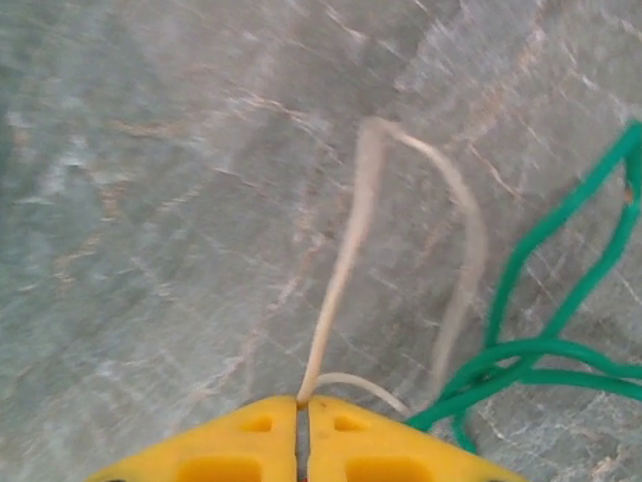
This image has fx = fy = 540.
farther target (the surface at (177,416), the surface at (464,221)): The surface at (177,416)
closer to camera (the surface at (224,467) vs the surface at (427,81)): The surface at (224,467)
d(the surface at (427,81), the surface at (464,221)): 1.5 inches
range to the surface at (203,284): 6.5 inches
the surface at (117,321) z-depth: 6.9 inches
